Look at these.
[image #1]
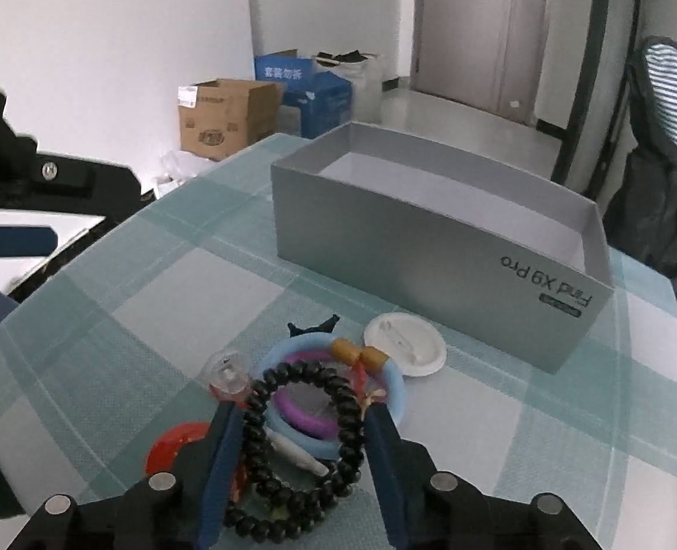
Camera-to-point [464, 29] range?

That's 184.8 cm.

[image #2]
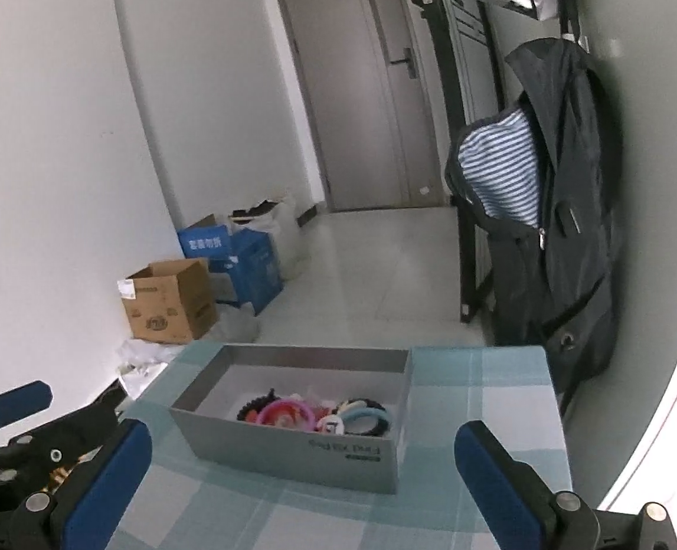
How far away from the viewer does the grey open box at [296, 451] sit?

Looks like 23.0 cm.

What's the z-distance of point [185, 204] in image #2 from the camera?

Its depth is about 144.1 cm.

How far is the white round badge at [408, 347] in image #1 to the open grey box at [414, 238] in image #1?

~5.4 cm

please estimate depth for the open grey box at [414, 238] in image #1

Around 17.0 cm.

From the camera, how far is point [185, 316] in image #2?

Roughly 100.3 cm from the viewpoint.

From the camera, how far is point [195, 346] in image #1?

Roughly 17.2 cm from the viewpoint.

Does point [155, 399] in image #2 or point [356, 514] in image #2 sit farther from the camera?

Point [155, 399] in image #2 is more distant.

